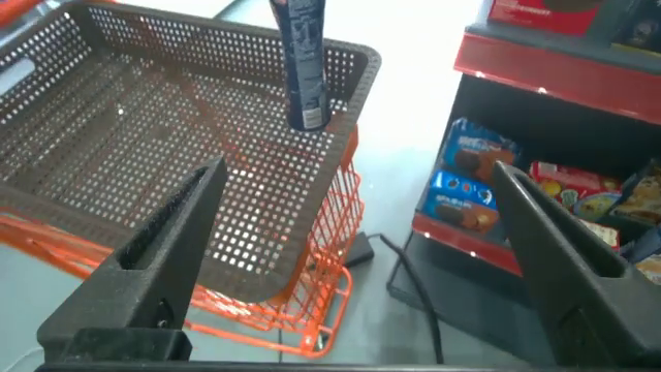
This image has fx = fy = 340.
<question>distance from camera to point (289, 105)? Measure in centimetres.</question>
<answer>Around 42.6 cm.</answer>
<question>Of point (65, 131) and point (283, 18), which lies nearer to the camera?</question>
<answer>The closer one is point (283, 18).</answer>
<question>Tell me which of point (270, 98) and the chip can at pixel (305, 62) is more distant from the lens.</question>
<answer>Point (270, 98) is further.</answer>
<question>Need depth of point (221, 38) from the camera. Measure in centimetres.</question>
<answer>Around 50.0 cm.</answer>
